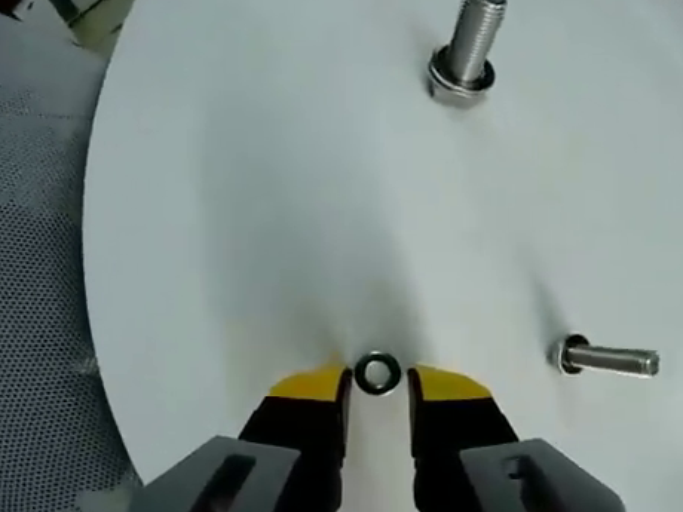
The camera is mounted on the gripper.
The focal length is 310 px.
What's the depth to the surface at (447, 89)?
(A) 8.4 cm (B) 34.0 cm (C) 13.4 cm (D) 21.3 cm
C
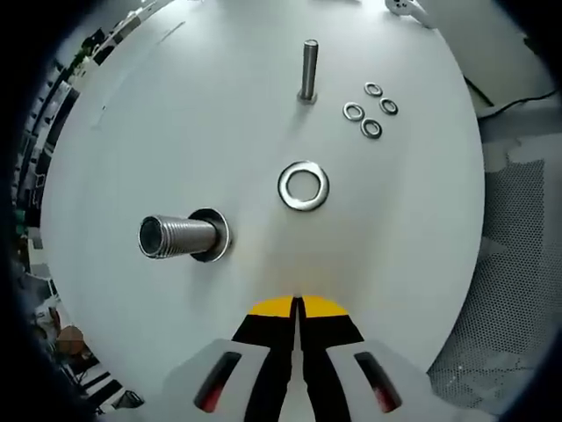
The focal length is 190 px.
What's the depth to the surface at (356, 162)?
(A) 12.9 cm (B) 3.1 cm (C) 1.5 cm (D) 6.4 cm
A
